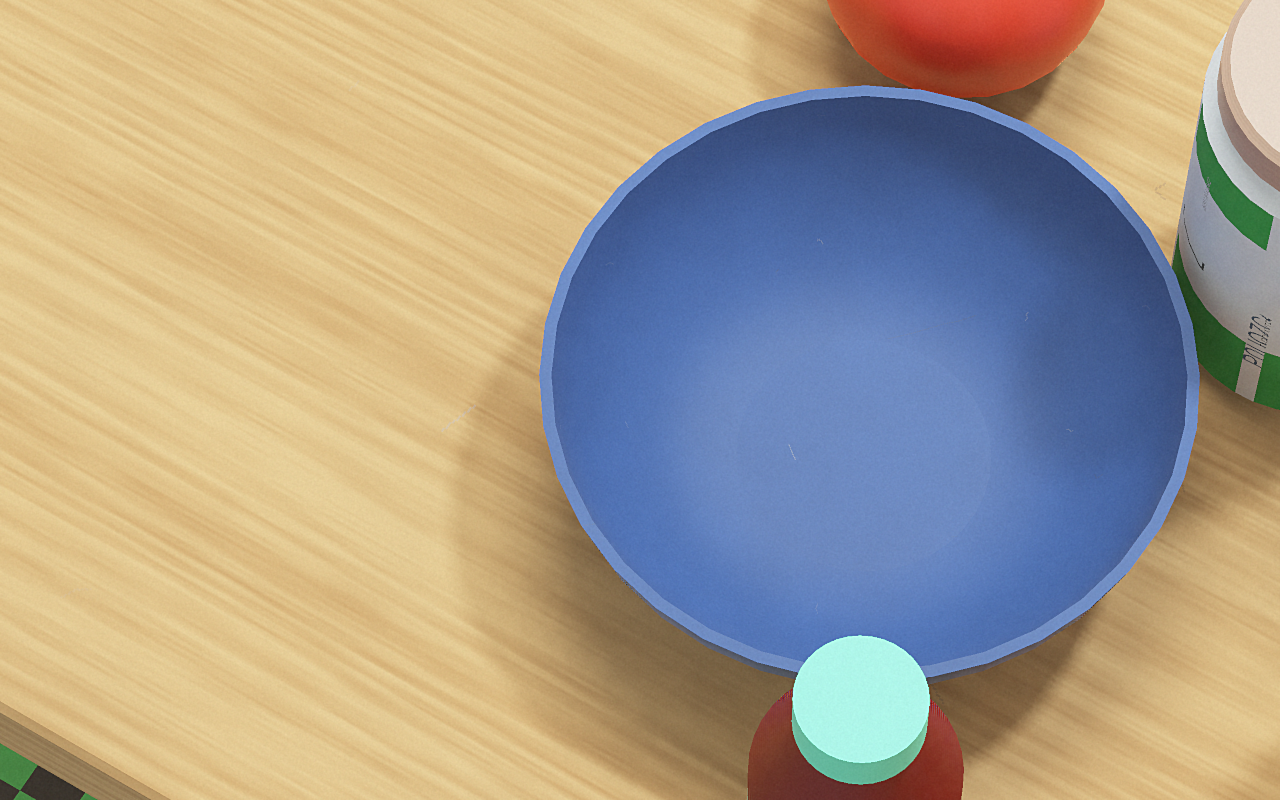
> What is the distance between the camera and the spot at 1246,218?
Depth: 1.22m.
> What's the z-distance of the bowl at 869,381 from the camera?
About 1.30m from the camera.
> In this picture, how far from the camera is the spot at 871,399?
I'd estimate 1.30m.
